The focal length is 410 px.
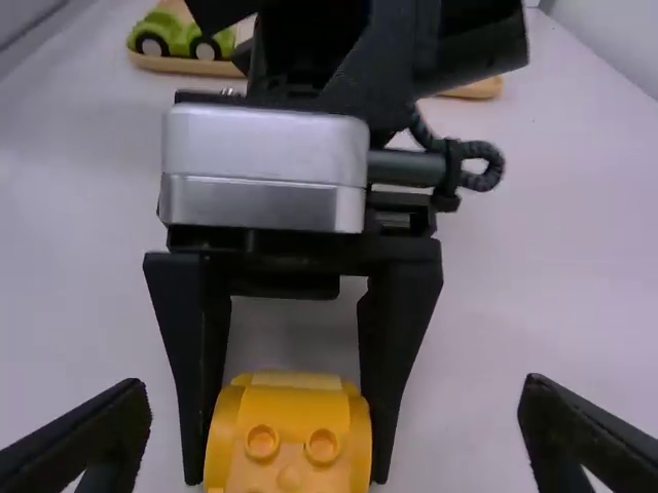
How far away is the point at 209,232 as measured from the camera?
5.31 inches

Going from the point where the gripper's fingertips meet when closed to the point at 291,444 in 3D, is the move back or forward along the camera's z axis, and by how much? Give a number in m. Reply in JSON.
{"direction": "forward", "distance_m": 0.028}

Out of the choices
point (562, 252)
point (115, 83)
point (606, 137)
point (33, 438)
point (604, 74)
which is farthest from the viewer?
point (604, 74)

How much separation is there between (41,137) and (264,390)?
274 mm

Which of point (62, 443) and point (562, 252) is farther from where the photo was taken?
point (562, 252)

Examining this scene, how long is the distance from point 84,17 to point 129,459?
53.2 centimetres

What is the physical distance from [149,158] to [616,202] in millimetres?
348

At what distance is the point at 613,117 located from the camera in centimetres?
41.2

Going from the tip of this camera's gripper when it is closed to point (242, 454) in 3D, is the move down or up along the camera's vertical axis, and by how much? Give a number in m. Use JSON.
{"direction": "down", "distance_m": 0.026}

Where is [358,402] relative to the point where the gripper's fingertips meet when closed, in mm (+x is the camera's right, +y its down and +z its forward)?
(9, 17, 44)

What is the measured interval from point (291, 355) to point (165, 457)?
0.065 m

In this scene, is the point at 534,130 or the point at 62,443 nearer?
the point at 62,443

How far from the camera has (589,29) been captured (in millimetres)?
595

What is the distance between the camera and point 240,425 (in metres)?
0.124

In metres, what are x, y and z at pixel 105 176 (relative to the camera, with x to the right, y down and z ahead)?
(-0.149, -0.050, 0.265)

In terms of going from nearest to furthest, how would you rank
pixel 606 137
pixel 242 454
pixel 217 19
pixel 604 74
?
pixel 242 454
pixel 217 19
pixel 606 137
pixel 604 74

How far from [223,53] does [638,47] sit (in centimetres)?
51.8

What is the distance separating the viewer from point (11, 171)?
0.850ft

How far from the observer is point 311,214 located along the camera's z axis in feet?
0.332

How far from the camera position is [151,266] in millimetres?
128

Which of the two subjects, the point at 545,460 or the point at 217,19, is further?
the point at 217,19

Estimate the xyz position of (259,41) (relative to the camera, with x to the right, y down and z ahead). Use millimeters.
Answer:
(-29, -86, 165)

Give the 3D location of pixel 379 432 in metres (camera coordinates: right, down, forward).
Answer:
(0.018, 0.065, 0.143)

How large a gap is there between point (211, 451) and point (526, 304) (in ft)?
0.603

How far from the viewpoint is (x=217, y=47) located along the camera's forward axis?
37.3cm

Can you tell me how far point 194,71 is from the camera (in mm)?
372

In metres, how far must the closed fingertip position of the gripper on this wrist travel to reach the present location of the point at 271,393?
0.044
